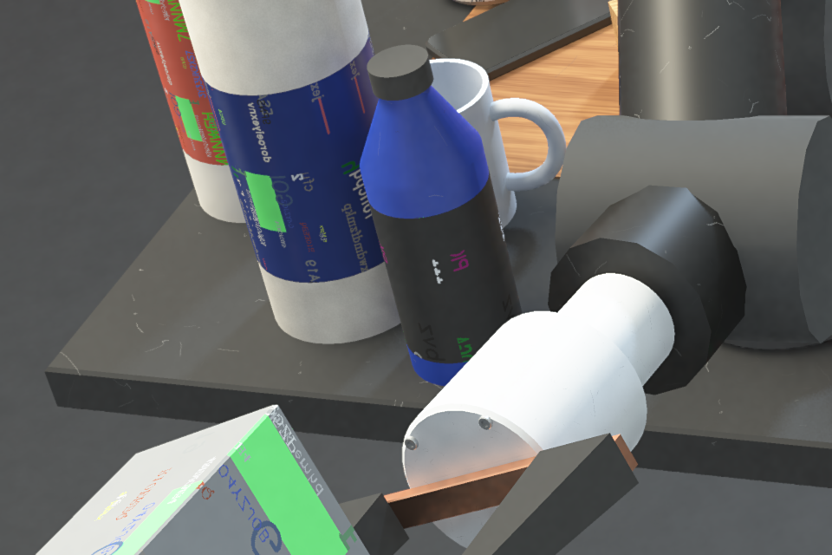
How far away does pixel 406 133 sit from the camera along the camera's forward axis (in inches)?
46.34

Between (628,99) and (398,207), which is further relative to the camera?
(398,207)

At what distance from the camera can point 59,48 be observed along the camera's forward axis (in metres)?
3.766

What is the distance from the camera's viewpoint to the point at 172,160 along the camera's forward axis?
3407 millimetres

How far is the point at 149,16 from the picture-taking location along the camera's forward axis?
4.467 feet

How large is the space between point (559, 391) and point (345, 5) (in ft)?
1.449

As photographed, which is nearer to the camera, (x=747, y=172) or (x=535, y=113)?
(x=747, y=172)

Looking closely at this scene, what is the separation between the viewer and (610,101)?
144.3 centimetres

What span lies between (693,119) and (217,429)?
284 millimetres

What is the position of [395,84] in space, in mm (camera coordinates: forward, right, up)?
(1166, -10, 91)

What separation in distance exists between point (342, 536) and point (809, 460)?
47.7cm

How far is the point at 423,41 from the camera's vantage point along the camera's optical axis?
5.105 ft

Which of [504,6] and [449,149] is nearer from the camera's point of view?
[449,149]

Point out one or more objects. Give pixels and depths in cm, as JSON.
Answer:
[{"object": "bottle", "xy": [434, 218], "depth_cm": 119.0}]

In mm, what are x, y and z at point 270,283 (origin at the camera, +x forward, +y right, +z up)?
(1303, -77, -3)

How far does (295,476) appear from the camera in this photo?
721mm

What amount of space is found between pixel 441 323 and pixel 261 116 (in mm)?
136

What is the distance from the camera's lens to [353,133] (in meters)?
1.241
